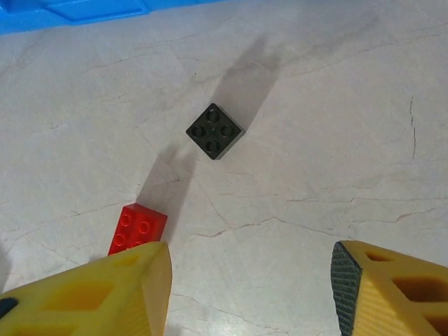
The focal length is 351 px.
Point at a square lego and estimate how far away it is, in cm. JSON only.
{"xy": [214, 130], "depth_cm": 26.5}
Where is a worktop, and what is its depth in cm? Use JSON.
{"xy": [411, 136], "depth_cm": 25.7}
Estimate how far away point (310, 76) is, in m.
0.274
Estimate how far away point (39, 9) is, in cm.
25.8
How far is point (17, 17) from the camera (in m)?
0.265
